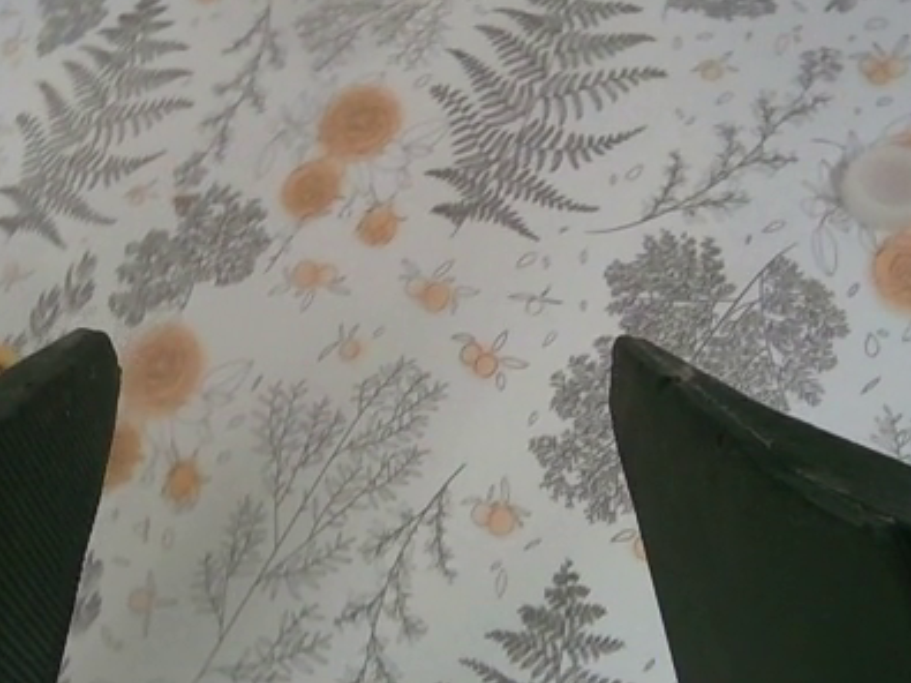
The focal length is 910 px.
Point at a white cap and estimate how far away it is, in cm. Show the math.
Position in the image: (891, 183)
Edge pixels: (876, 149), (903, 227)
Size in pixels = √((903 - 876)² + (227 - 149)²) = 83 px
True size ≈ 3.4 cm
Depth = focal length × true size / size in pixels = 910 × 3.4 / 83 = 37.3 cm
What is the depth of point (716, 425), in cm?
11.0
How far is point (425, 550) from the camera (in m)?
0.344
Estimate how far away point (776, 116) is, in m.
0.378
